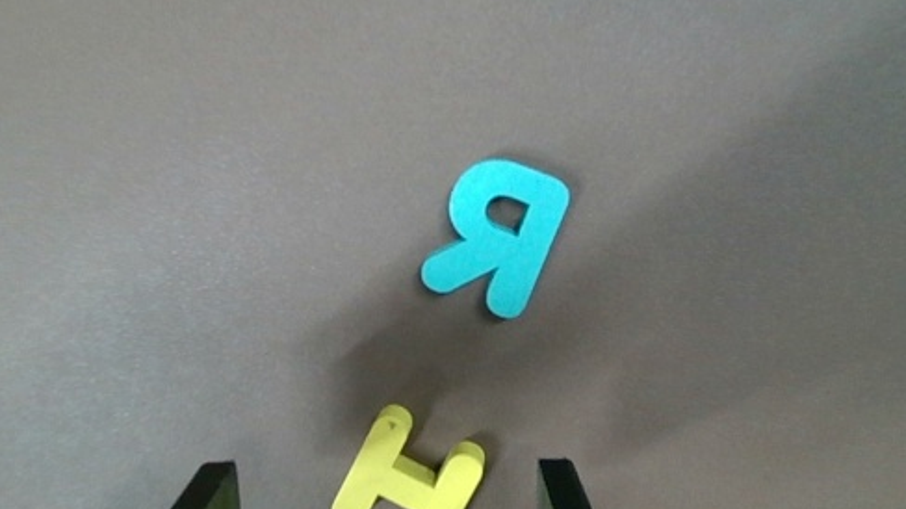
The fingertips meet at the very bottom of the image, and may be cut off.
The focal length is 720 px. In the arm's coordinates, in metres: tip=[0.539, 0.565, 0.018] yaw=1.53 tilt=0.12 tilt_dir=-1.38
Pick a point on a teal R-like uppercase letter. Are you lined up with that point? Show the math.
Teal R-like uppercase letter: pixel (502, 234)
Spot straight below the gripper: (395, 464)
Error right in the image ≈ 0.026 m
Error up in the image ≈ 0.056 m
Image right, in the arm's axes = (cos(yaw), sin(yaw)) = (cos(1.53), sin(1.53)) = (0.041, 0.999)
Image up, in the arm's axes = (-sin(yaw), cos(yaw)) = (-0.999, 0.041)
Move = error right × image right + error up × image up = 0.026 × (0.041, 0.999) + 0.056 × (-0.999, 0.041) = (-0.055, 0.028) m
Goal = tip + move = (0.539, 0.565) + (-0.055, 0.028) = (0.484, 0.593) m
Length of the move = √((-0.055)² + 0.028²) = 0.062 m
Lined up (within 0.02 m)? 0.062 ≥ 0.02, so no
